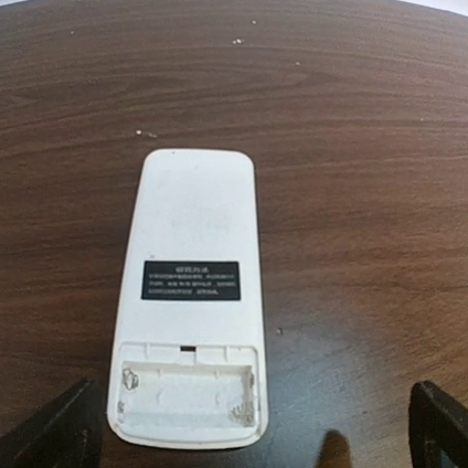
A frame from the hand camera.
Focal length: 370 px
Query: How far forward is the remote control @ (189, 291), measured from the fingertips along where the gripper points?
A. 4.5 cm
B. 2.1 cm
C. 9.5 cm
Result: A.
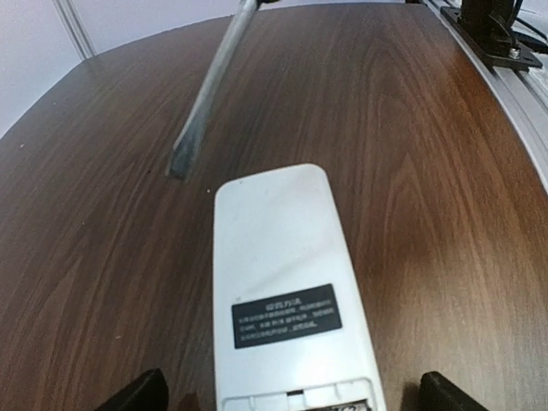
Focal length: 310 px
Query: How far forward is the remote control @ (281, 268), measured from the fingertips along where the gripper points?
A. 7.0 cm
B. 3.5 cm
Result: B.
